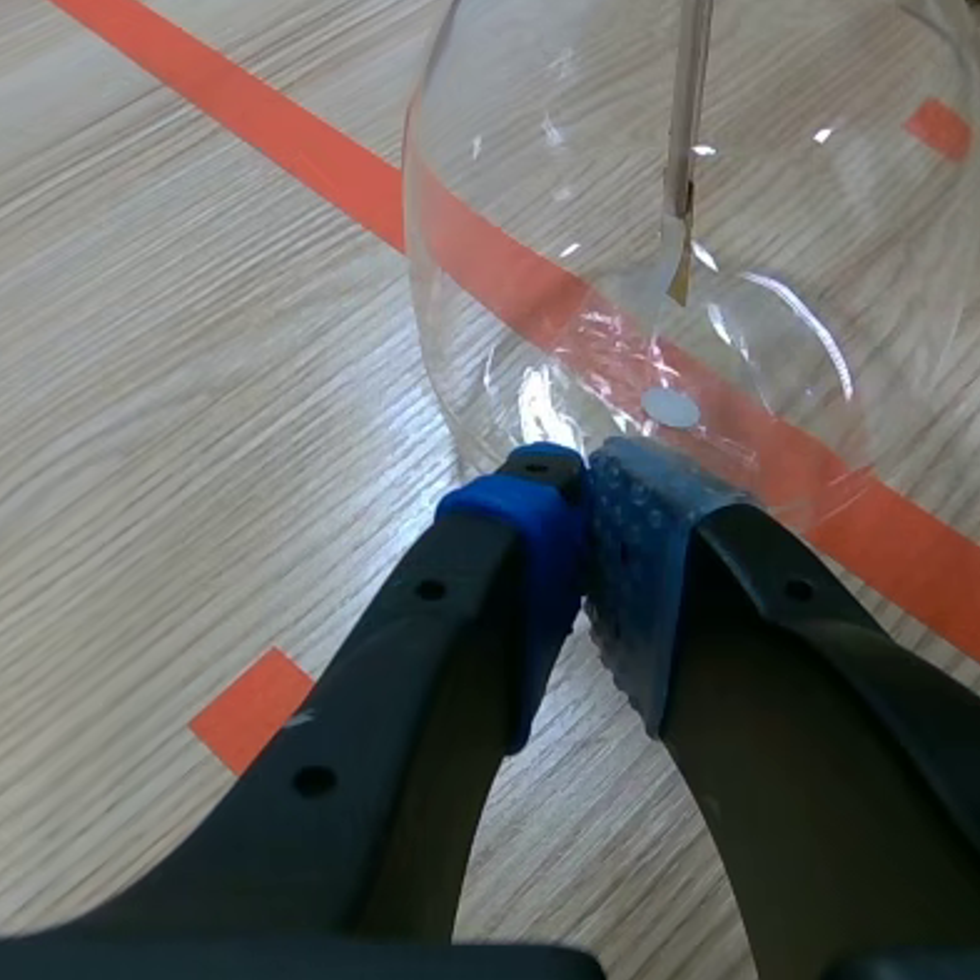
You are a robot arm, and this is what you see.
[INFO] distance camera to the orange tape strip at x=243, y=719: 6.6 inches
